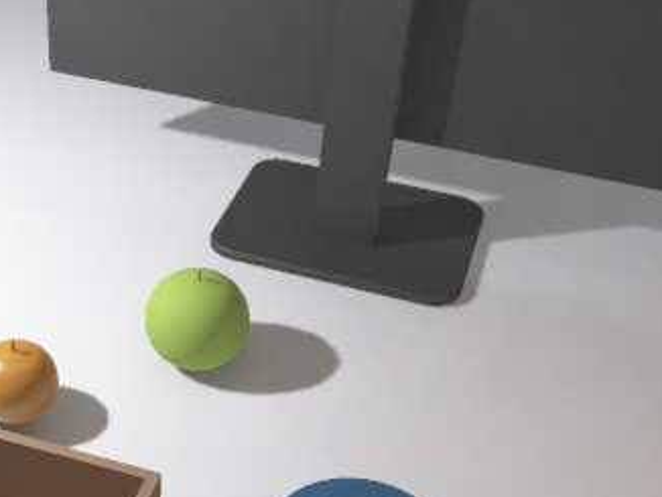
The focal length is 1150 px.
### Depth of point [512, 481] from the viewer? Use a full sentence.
Seen from the camera, point [512, 481] lies at a depth of 81.3 cm.

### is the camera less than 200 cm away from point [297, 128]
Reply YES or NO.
YES

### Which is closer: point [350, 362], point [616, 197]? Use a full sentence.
Of point [350, 362] and point [616, 197], the one in front from the camera's view is point [350, 362].

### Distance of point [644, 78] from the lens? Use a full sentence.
Relative to the camera, point [644, 78] sits at a depth of 90.9 cm.

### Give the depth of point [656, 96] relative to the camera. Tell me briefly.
The image puts point [656, 96] at a depth of 91.4 cm.

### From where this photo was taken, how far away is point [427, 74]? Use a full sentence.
In this image, the depth of point [427, 74] is roughly 94.7 cm.

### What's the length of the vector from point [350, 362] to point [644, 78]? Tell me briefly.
Going straight from point [350, 362] to point [644, 78] covers 30.4 cm.

